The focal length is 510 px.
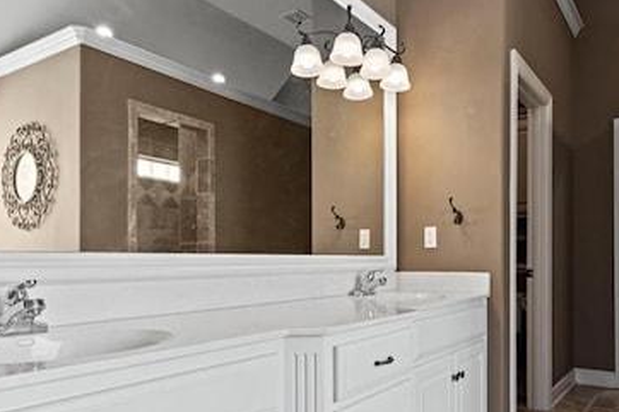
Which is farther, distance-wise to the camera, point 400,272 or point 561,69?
point 561,69

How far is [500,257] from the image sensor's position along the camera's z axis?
2547mm

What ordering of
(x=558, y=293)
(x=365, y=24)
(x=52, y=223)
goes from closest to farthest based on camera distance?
1. (x=52, y=223)
2. (x=365, y=24)
3. (x=558, y=293)

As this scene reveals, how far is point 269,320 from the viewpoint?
1493 mm

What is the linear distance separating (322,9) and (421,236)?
125cm

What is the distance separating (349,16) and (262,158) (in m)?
0.90

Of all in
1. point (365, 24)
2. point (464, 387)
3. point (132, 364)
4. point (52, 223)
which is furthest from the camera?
point (365, 24)

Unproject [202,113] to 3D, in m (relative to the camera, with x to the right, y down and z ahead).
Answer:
(-0.36, -0.31, 1.86)

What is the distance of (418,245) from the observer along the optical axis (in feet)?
9.20

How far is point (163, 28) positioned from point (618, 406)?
3550 millimetres

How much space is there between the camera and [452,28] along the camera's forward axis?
9.33 ft

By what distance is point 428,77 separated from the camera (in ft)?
9.48

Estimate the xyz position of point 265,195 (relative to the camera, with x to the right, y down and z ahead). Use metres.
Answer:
(-0.16, -0.03, 2.07)

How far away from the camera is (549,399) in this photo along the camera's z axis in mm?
3219

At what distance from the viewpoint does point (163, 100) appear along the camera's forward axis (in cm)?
176

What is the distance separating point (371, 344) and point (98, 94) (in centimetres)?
109

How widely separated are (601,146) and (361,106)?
7.89ft

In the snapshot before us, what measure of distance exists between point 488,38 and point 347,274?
1442 mm

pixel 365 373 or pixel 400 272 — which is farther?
pixel 400 272

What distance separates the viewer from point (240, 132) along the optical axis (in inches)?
78.6

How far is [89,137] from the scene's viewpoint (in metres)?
1.55

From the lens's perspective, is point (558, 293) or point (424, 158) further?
point (558, 293)

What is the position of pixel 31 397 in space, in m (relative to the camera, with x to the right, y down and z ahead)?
(-0.44, 0.31, 0.84)
